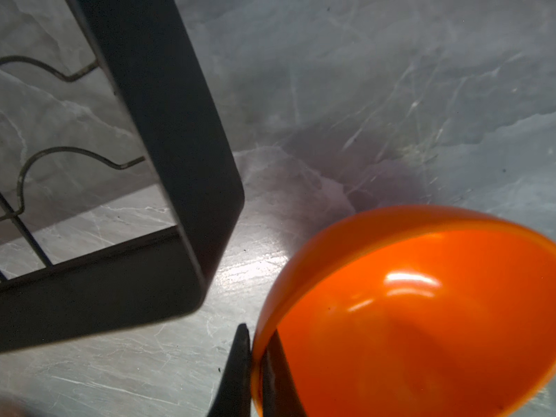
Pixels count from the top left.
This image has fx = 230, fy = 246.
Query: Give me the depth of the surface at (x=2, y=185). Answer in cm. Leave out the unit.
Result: 12.8
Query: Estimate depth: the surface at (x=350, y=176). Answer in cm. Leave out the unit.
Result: 12.1
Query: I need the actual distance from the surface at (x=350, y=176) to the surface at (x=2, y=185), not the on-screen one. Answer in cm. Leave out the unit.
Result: 20.5
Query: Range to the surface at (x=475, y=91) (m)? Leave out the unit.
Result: 0.106
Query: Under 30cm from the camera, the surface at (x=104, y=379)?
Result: yes
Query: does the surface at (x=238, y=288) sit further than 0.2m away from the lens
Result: no
